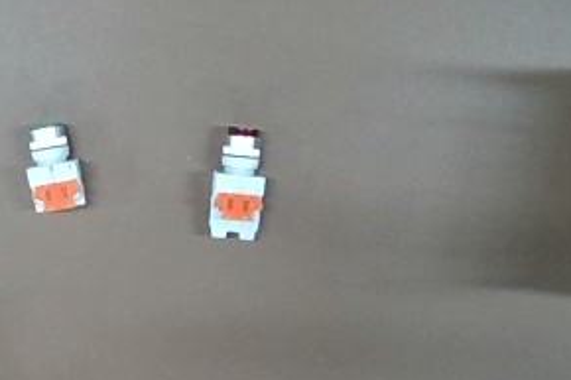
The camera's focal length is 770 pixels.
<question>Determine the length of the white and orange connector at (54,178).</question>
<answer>6.2cm</answer>
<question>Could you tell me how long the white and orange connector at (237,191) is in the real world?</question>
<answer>7.9cm</answer>
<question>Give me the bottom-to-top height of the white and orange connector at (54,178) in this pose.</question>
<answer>2.8cm</answer>
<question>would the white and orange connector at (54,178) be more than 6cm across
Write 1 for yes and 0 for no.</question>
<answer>0</answer>
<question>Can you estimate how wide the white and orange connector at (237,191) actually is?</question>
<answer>3.8cm</answer>
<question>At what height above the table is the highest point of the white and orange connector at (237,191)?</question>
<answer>2.9cm</answer>
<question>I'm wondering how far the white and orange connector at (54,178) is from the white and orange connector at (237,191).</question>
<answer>13.5cm</answer>
